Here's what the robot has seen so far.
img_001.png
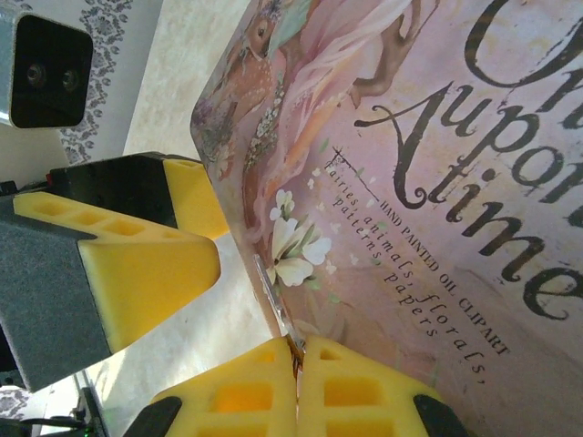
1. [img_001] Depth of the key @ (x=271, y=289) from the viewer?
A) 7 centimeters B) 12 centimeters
B
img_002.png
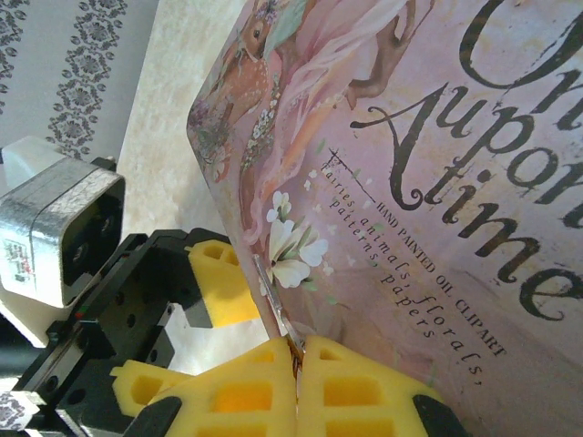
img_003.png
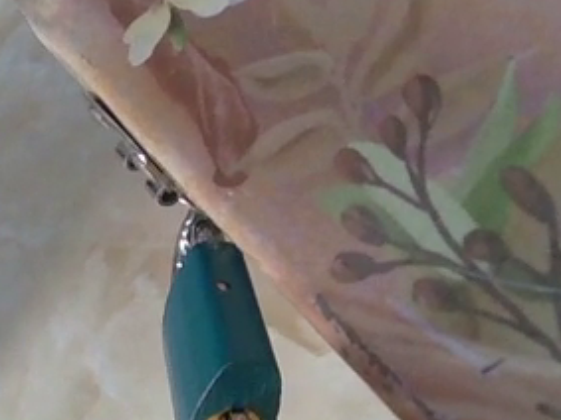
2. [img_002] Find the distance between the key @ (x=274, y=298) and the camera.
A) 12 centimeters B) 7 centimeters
A
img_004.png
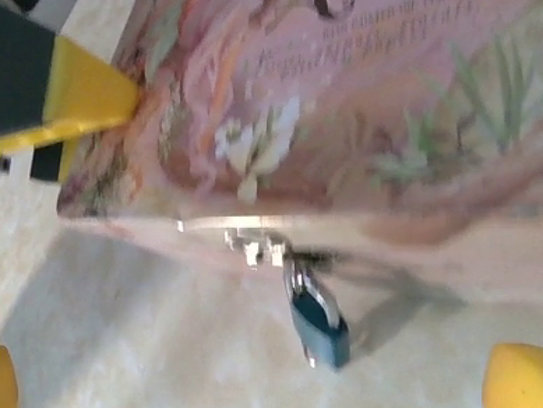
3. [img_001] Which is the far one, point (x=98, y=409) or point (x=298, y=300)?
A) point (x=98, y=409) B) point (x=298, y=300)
A
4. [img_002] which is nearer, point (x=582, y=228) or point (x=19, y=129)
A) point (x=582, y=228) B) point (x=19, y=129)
A
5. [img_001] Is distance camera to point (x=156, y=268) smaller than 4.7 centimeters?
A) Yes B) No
B
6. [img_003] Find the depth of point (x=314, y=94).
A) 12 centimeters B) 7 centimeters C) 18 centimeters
B
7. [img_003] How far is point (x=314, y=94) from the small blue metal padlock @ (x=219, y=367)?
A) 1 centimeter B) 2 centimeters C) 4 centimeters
C
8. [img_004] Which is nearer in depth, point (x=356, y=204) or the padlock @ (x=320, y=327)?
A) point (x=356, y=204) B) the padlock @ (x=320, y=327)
A
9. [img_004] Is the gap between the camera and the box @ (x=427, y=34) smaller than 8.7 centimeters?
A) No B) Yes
A
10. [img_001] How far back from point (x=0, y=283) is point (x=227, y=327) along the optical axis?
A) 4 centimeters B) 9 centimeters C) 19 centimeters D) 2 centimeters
C
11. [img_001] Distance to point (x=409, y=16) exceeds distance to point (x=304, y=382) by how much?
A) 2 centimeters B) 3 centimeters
B
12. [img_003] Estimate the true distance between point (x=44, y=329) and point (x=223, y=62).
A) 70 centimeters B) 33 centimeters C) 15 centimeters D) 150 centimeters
C
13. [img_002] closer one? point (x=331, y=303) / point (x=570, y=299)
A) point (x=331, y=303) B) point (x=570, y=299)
B
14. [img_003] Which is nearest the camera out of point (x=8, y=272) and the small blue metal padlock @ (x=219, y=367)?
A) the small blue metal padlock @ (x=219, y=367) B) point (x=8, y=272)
A
